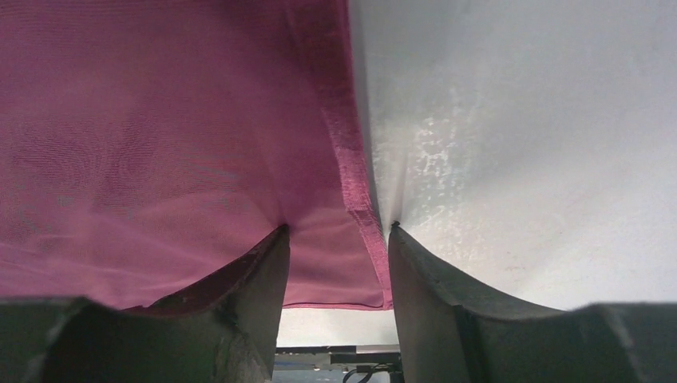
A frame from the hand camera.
camera depth of the spot at (215, 210): 13 centimeters
the spot at (335, 362) z-depth: 42 centimeters
the spot at (67, 29) distance to camera: 7 centimeters
additional distance the spot at (422, 226) beyond the spot at (345, 199): 2 centimeters
